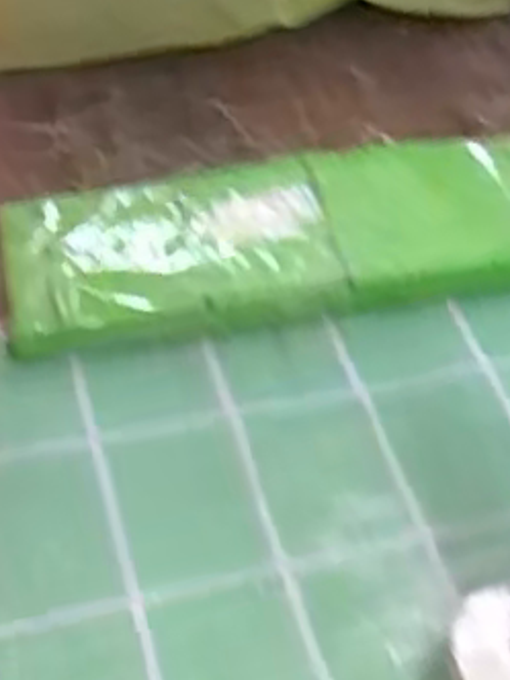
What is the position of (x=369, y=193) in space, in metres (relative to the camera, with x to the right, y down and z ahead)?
(0.035, -0.045, 0.390)

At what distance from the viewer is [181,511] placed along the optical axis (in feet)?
1.075

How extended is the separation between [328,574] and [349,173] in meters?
0.133

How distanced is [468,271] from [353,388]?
0.055m

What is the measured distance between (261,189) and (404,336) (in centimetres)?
6.4

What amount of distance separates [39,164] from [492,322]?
5.92 inches

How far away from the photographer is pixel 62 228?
14.52 inches

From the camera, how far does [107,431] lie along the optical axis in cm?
34.2

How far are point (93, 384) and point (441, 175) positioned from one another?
0.416ft

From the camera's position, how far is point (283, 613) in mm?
315

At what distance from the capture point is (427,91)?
1.468 feet

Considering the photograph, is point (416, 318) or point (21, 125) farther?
point (21, 125)

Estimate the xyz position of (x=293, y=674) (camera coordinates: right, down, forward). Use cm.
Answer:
(0.9, 7.8, 30.5)

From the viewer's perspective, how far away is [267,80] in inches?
17.16

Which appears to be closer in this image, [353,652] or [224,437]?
[353,652]

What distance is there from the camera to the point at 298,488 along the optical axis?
0.335 metres

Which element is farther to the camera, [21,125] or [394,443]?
[21,125]

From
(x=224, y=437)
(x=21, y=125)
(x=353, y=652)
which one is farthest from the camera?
(x=21, y=125)

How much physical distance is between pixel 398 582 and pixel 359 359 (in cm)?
6.5

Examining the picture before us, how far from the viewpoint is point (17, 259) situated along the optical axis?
360 mm

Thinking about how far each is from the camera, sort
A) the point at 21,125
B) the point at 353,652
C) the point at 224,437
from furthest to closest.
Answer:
the point at 21,125 > the point at 224,437 > the point at 353,652

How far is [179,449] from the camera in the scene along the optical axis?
0.338 m

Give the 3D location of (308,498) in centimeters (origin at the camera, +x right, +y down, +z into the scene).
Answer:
(1.4, 4.1, 33.3)
